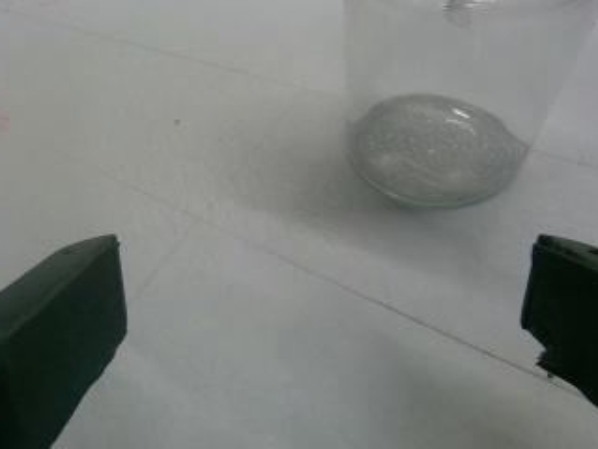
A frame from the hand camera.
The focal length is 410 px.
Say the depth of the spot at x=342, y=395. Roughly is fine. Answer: Around 13 cm
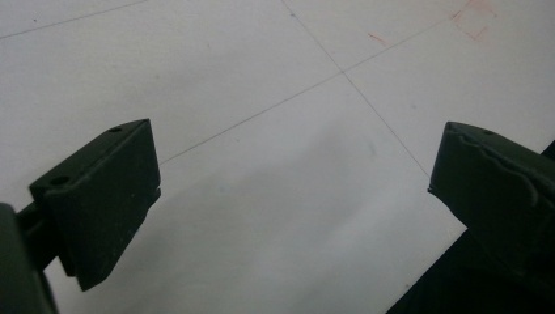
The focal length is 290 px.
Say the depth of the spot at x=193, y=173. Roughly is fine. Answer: Around 13 cm
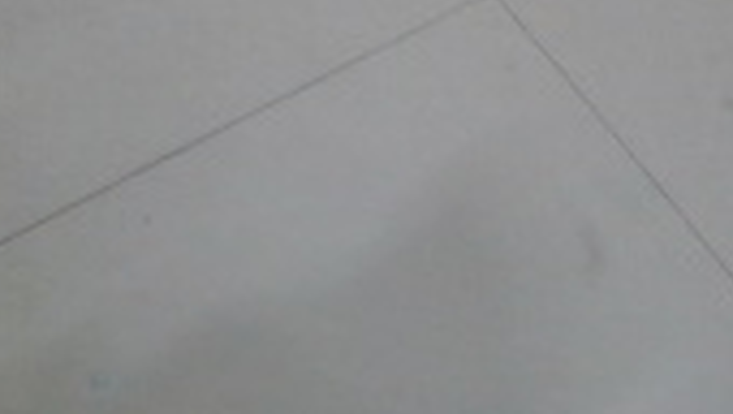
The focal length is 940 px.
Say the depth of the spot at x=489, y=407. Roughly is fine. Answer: Around 14 cm
